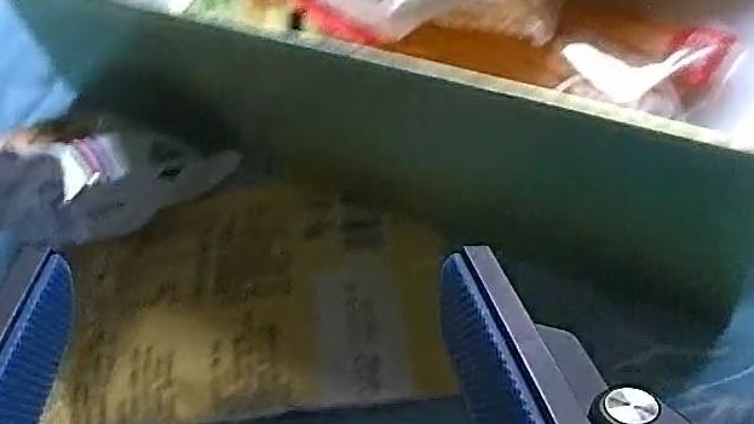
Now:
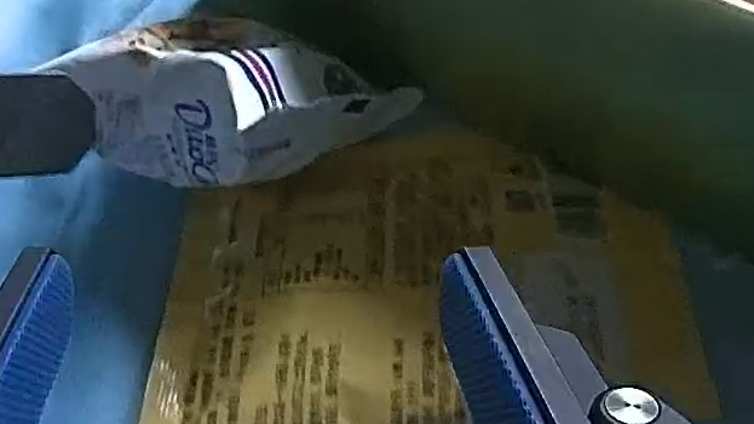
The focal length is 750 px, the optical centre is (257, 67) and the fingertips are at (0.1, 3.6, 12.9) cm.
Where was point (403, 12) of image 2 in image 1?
[221, 93]
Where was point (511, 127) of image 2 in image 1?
[313, 174]
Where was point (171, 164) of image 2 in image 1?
[46, 229]
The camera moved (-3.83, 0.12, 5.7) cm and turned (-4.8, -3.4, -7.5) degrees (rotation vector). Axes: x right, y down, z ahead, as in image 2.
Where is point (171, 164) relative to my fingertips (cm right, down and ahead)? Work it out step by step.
Same point in image 1: (46, 229)
Lens distortion: too large to triangulate
Estimated depth ~ 18.0 cm
Right of the camera = (x - centre x) * depth / focal length = (171 - 257) * 18.0 / 750 = -2.1 cm
Down from the camera = (y - centre y) * depth / focal length = (164 - 67) * 18.0 / 750 = 2.3 cm
Offset = (right, down, depth) - fingertips = (-2.1, 2.3, 18.0) - (0.1, 3.6, 12.9) = (-2.2, -1.3, 5.1) cm
Between the fingers? no
